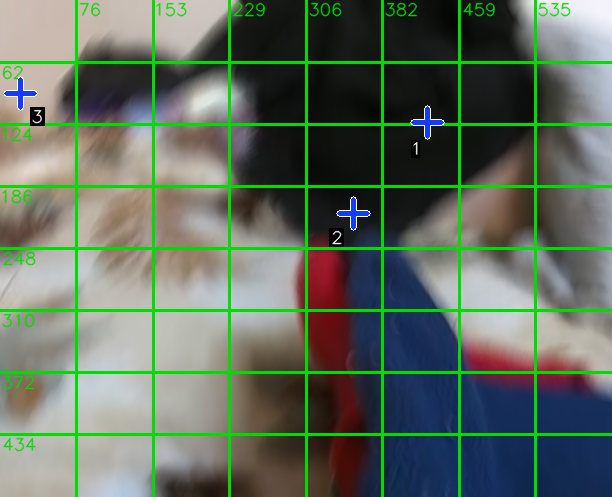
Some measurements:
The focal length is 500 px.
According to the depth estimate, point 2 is forty-nine centimetres from the camera.
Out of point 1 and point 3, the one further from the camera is point 3.
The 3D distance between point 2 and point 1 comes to thirteen centimetres.
